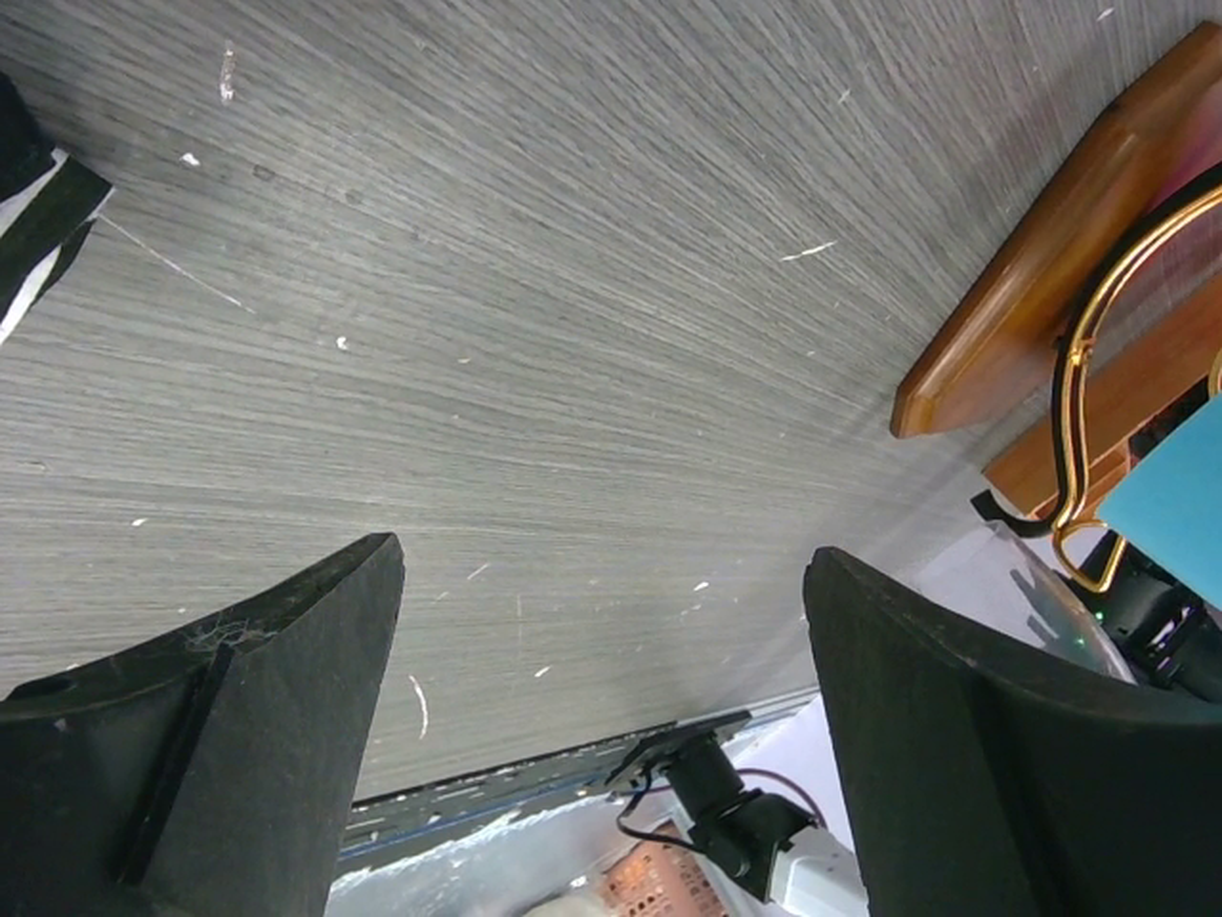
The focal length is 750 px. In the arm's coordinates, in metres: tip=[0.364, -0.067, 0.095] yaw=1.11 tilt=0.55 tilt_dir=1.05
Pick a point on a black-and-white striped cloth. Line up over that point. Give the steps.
Black-and-white striped cloth: pixel (52, 199)
Going straight down, the gripper lands at: (434, 306)
Gap right in the image ≈ -0.062 m
Gap up in the image ≈ 0.057 m
Image right, in the arm's axes = (cos(yaw), sin(yaw)) = (cos(1.11), sin(1.11)) = (0.445, 0.896)
Image up, in the arm's axes = (-sin(yaw), cos(yaw)) = (-0.896, 0.445)
Move = gap right · image right + gap up · image up = -0.062 · (0.445, 0.896) + 0.057 · (-0.896, 0.445) = (-0.079, -0.030) m
New position = tip + move = (0.364, -0.067) + (-0.079, -0.030) = (0.285, -0.097) m
Distance to move = √((-0.079)² + (-0.030)²) = 0.085 m
Lined up before the move (within 0.02 m)? 0.085 ≥ 0.02, so no
